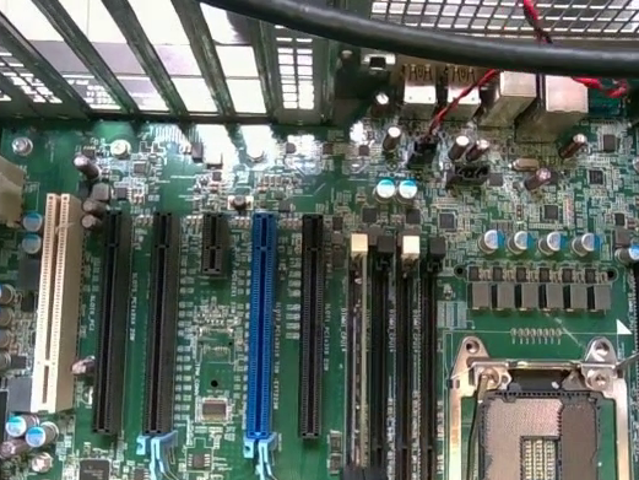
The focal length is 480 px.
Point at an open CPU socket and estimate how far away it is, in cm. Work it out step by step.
Pixel: (539, 448)
Endpoints: (449, 452), (629, 452)
Span in pixels = 629 - 449 = 180 px
Real span ~ 7.7 cm
Depth = focal length * real span / span in pixels = 480 * 7.7 / 180 = 20.5 cm
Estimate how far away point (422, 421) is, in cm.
19.9
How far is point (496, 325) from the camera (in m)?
0.205
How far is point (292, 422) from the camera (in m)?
0.201
